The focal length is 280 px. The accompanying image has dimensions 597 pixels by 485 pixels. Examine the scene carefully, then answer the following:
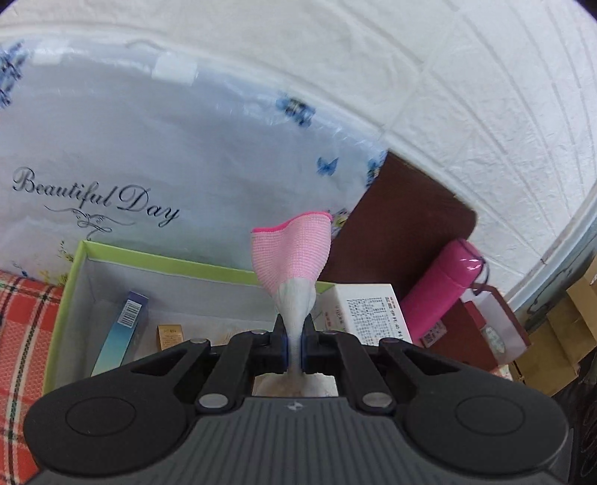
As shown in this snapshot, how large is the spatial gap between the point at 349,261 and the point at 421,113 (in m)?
0.181

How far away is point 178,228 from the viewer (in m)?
0.229

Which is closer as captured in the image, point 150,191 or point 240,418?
point 240,418

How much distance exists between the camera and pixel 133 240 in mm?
225

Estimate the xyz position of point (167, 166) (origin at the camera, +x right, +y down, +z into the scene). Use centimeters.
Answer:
(-9.7, -6.5, 18.8)

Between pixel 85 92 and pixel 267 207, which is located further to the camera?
pixel 267 207

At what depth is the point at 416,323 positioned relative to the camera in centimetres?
36.1

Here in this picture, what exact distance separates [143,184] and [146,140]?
3.8 cm

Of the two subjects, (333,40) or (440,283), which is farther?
(440,283)

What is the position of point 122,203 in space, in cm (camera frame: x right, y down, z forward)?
(-14.3, -4.0, 19.8)

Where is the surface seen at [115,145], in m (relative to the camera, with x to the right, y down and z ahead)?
(-0.132, -0.079, 0.164)

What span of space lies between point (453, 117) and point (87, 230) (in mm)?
381

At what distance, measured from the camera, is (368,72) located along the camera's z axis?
19.1 cm

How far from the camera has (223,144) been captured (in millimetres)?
189

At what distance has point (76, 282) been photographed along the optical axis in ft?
0.567

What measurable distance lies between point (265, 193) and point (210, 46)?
5.13 inches

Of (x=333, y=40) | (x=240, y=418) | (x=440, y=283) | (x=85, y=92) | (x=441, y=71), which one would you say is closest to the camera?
(x=240, y=418)

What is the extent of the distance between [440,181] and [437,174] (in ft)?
0.035

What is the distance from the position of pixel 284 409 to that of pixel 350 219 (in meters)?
0.233

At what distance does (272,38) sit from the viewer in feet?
0.524

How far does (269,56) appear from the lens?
0.557 feet

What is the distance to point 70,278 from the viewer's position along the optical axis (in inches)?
6.47

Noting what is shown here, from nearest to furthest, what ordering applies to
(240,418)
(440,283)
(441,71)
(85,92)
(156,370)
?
(240,418) → (156,370) → (85,92) → (441,71) → (440,283)
